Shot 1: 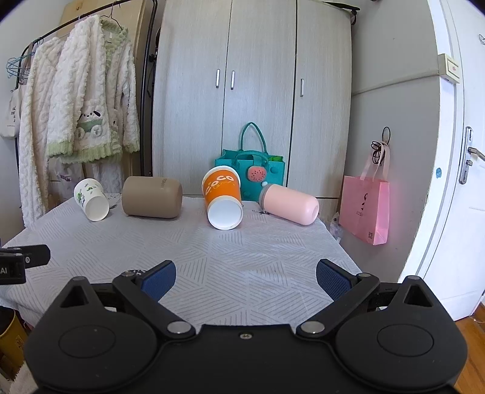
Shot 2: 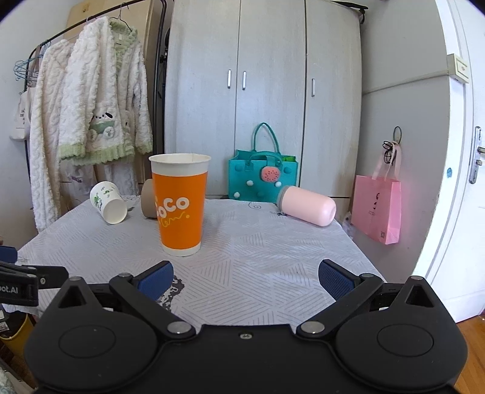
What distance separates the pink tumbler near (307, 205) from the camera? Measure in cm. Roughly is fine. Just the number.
43
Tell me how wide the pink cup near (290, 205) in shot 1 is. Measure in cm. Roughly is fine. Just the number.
6
